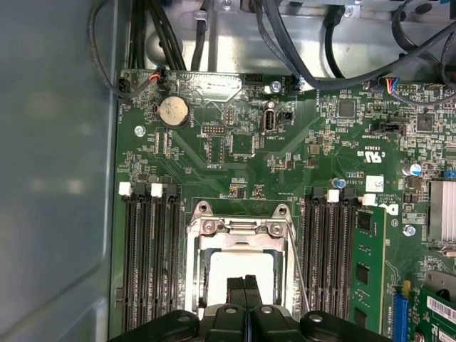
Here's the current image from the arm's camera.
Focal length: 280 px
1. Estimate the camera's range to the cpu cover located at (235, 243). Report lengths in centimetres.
19.1 centimetres from the camera.
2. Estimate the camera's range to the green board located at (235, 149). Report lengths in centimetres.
19.9 centimetres from the camera.
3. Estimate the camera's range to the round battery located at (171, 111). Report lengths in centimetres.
19.3 centimetres from the camera.
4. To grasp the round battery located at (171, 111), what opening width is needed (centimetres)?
I'd say 2.1 centimetres.
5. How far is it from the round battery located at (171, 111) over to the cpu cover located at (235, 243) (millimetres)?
It's about 99 millimetres.
